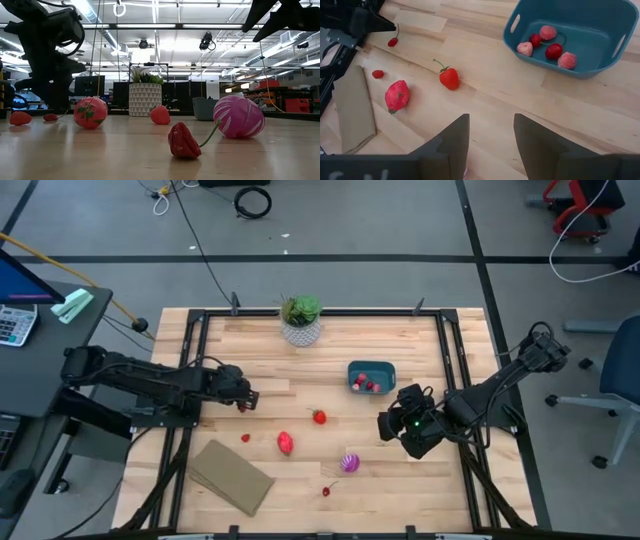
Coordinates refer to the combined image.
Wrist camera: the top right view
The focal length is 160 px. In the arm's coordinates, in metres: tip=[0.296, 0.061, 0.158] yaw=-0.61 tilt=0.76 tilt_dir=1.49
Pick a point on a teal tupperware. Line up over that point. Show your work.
Teal tupperware: at (570, 35)
Where the gripper would land: (531, 129)
Gap right in the picture ≈ 0.075 m
Gap up in the picture ≈ 0.153 m
Picture right, in the arm's axes = (cos(yaw), sin(yaw)) = (cos(-0.61), sin(-0.61)) = (0.820, -0.573)
Picture up, in the arm's axes = (-sin(yaw), cos(yaw)) = (0.573, 0.820)
Move = gap right * picture right + gap up * picture up = 0.075 * (0.820, -0.573) + 0.153 * (0.573, 0.820) = (0.149, 0.082) m
Goal = tip + move = (0.296, 0.061) + (0.149, 0.082) = (0.445, 0.143) m
Length of the move = sqrt(0.149^2 + 0.082^2) = 0.170 m
Lined up before the move (within 0.02 m)? 0.170 >= 0.02, so no
